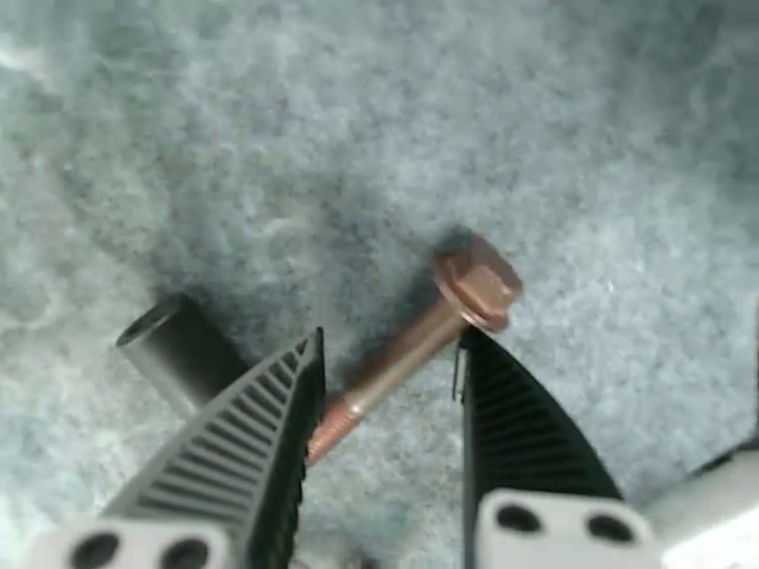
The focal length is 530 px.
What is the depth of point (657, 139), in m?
0.111
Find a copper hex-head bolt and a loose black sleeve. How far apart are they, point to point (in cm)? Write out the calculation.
Copper hex-head bolt: at (474, 281), depth: about 11.2 cm
Loose black sleeve: at (179, 344), depth: about 12.5 cm
Difference across the image: about 6.8 cm
Depth difference = 12.5 - 11.2 = 1.3 cm
Total distance = sqrt(difference across the image^2 + depth difference^2) = sqrt(6.8^2 + 1.3^2) = 6.9 cm
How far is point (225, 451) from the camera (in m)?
0.090
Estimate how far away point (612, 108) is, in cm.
11.0
